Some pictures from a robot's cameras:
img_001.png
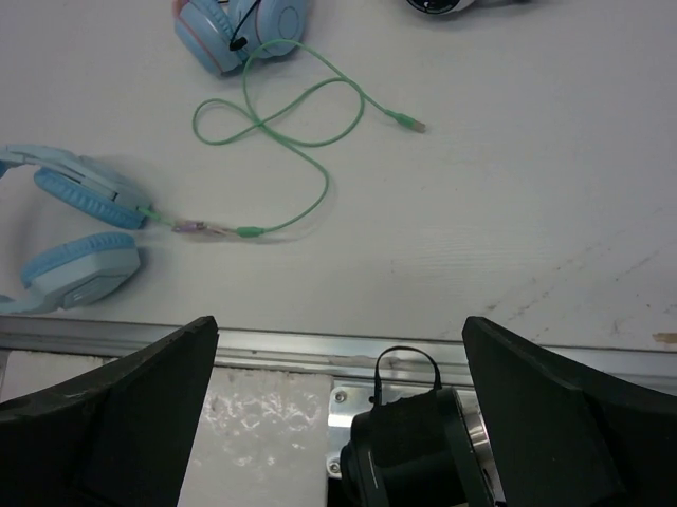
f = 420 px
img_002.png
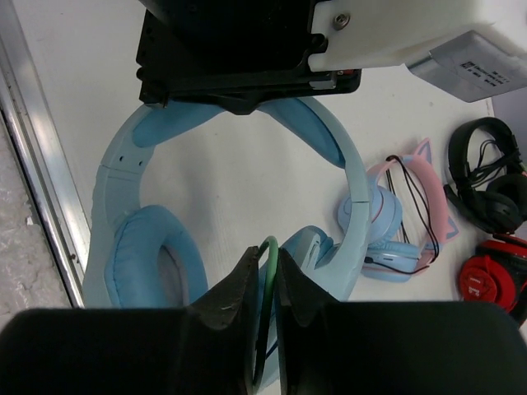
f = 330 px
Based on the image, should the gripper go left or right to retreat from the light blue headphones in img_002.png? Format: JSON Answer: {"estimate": "right"}
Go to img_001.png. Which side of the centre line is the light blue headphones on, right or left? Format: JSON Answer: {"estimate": "left"}
